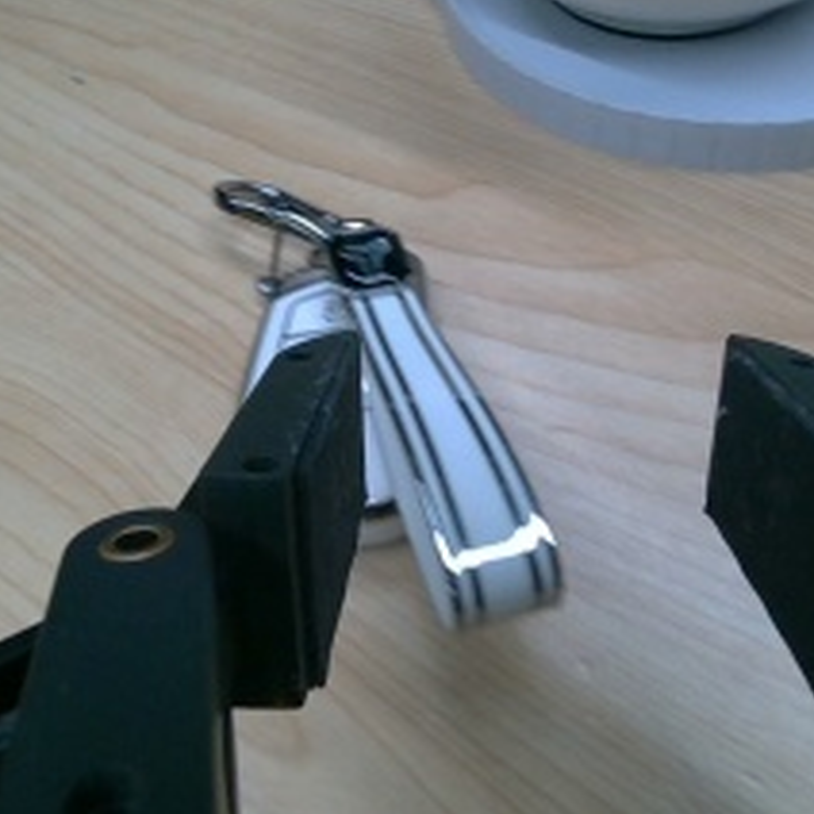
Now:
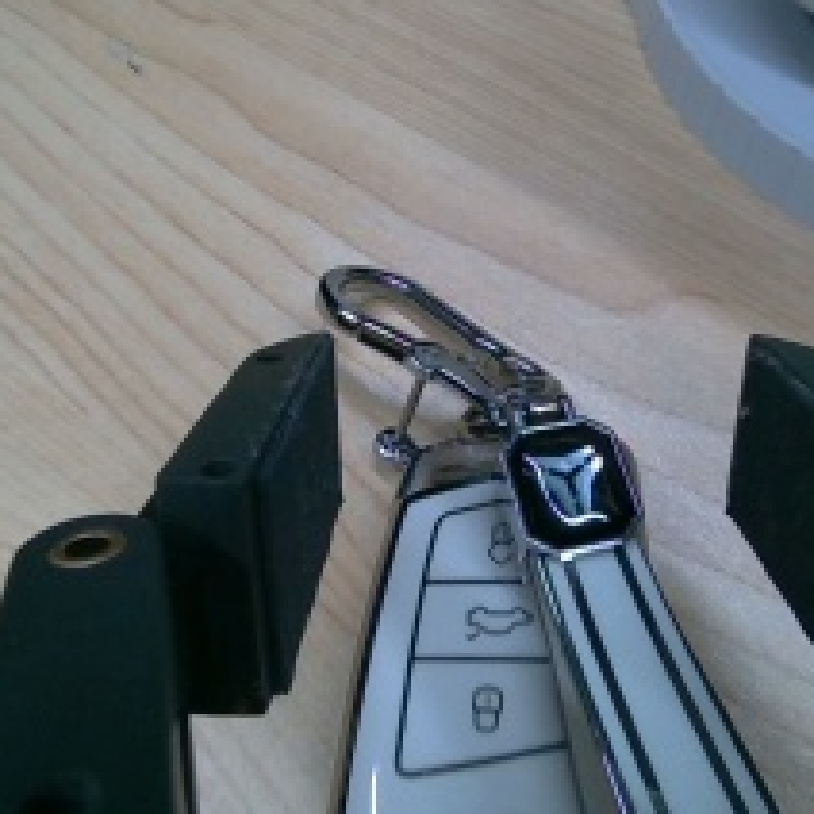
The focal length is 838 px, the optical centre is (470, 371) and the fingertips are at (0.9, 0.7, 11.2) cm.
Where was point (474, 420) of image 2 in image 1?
[315, 256]
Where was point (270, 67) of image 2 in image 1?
[179, 71]
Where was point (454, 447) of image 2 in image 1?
[303, 273]
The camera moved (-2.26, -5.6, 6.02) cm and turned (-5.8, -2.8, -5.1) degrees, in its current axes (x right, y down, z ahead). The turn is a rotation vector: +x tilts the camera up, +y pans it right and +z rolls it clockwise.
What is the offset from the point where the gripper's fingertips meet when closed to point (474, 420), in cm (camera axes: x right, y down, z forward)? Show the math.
In image 1: (315, 256)
Lens distortion: small
Corrected for the turn = (315, 256) rotated by (5.8, 2.8, 5.1) degrees = (369, 158)
Shift in y = 158 - 420 = -262 px
Pixels from centre = 158 - 371 = -213 px
Depth = (focal length * move down - pixels from centre * move ahead) / shift = (838 * (-5.6) - (-213) * 6.02) / (-262) = (-4692.8 - (-1282.26)) / (-262) = -3410.54 / (-262) = 13.0 cm
Right of the camera = (x - centre x) * depth / focal length = (474 - 470) * 13.0 / 838 = 0.1 cm
Down from the camera = (y - centre y) * depth / focal length = (420 - 371) * 13.0 / 838 = 0.8 cm
From the fingertips = (right, down, depth) - fingertips = (0.1, 0.8, 13.0) - (0.9, 0.7, 11.2) = (-0.8, 0.1, 1.8) cm
Between the fingers? no
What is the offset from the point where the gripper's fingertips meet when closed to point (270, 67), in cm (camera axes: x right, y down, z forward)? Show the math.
In image 1: (179, 71)
Lens distortion: small
Corrected for the turn = (179, 71) rotated by (5.8, 2.8, 5.1) degrees = (245, -47)
Shift in y = -47 - 67 = -114 px
Pixels from centre = -47 - 371 = -418 px
Depth = (focal length * move down - pixels from centre * move ahead) / shift = (838 * (-5.6) - (-418) * 6.02) / (-114) = (-4692.8 - (-2516.36)) / (-114) = -2176.44 / (-114) = 19.1 cm
Right of the camera = (x - centre x) * depth / focal length = (270 - 470) * 19.1 / 838 = -4.6 cm
Down from the camera = (y - centre y) * depth / focal length = (67 - 371) * 19.1 / 838 = -6.9 cm
From the fingertips = (right, down, depth) - fingertips = (-4.6, -6.9, 19.1) - (0.9, 0.7, 11.2) = (-5.5, -7.6, 7.9) cm
Between the fingers? no
